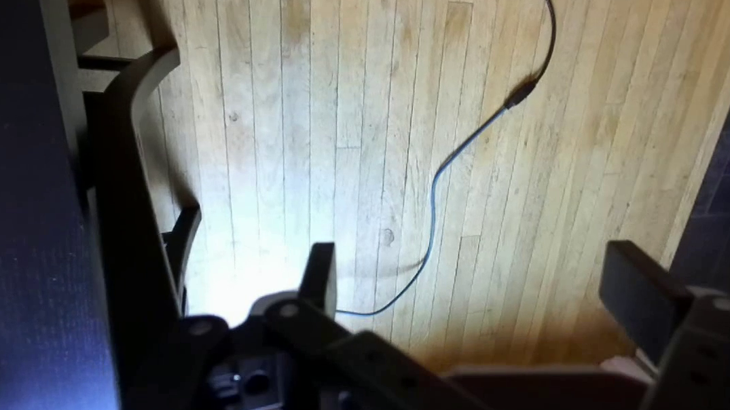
<question>Which is closer: the spot at [579, 349], the spot at [398, 76]?
a) the spot at [579, 349]
b) the spot at [398, 76]</question>
<answer>b</answer>
<question>Which is closer: the spot at [681, 210], the spot at [212, 115]?
a) the spot at [212, 115]
b) the spot at [681, 210]</question>
<answer>a</answer>
<question>Which is closer: the spot at [646, 302], the spot at [434, 60]?
a) the spot at [434, 60]
b) the spot at [646, 302]</question>
<answer>b</answer>
<question>Find the depth of the spot at [608, 298].
a) 0.52 m
b) 0.35 m
c) 0.15 m
d) 0.23 m</question>
<answer>c</answer>
